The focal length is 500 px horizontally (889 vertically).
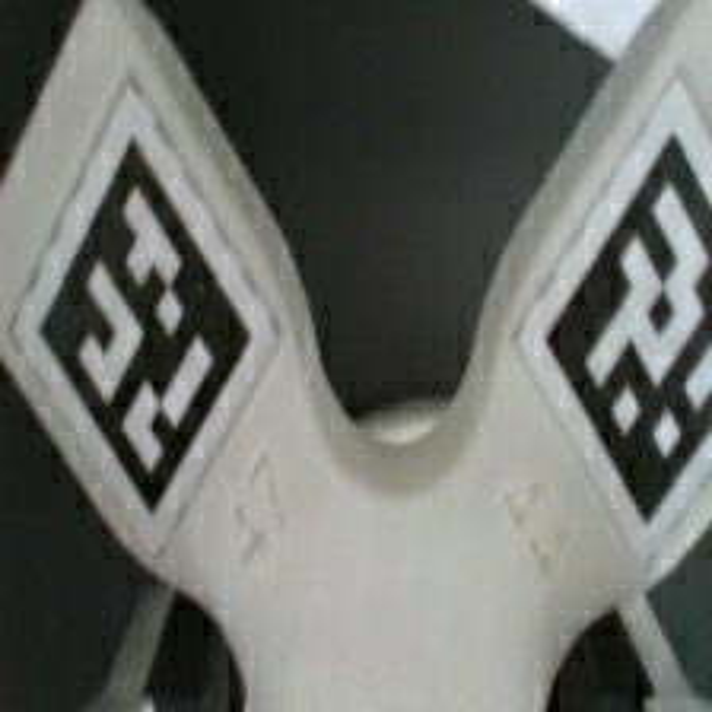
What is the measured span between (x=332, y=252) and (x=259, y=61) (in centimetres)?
4.6

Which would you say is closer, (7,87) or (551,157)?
(7,87)

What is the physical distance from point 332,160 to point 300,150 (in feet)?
0.039

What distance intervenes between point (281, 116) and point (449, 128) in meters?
0.064

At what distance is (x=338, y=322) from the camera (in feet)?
0.630

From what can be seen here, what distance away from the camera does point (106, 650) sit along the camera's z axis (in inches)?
7.55

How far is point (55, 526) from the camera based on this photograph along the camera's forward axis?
183 millimetres

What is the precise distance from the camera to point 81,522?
185 mm

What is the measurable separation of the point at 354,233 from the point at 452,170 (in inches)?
1.62

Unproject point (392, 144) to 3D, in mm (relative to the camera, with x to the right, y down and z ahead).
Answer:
(12, -44, 192)

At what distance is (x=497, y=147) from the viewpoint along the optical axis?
198 mm

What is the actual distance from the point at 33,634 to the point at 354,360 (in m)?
0.132

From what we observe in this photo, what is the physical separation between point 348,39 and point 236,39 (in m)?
0.040

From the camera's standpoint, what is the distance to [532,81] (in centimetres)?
19.7

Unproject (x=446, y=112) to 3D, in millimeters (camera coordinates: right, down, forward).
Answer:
(33, -52, 194)

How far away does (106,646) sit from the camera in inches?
7.55

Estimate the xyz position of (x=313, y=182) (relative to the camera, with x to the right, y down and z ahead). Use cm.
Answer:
(-1.8, -3.6, 18.9)

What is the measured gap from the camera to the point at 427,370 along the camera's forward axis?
0.199m

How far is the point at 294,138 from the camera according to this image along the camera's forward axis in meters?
0.186
